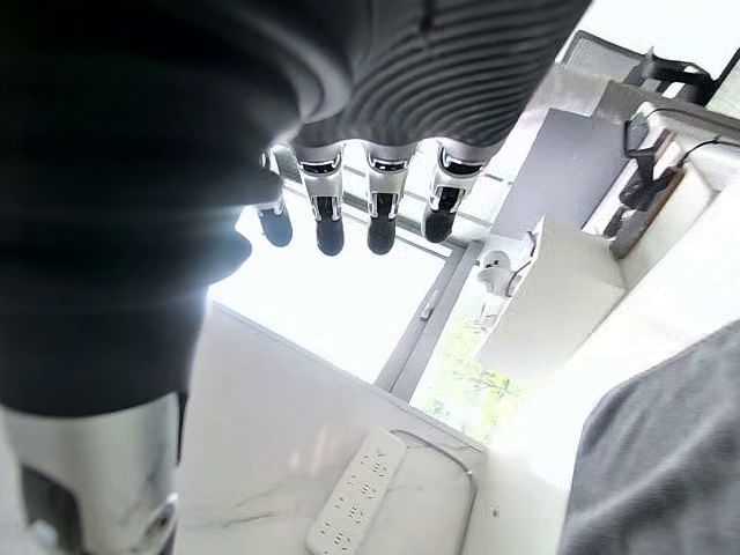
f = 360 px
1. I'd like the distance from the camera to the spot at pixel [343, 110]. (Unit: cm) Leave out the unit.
8.9
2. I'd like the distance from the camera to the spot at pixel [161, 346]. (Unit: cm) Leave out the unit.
6.2
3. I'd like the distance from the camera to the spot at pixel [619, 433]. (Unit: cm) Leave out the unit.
32.4
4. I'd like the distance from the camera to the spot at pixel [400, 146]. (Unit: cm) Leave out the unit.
11.1
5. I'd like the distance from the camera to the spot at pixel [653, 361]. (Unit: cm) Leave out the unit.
33.4
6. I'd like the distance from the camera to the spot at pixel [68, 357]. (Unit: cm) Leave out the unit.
5.3
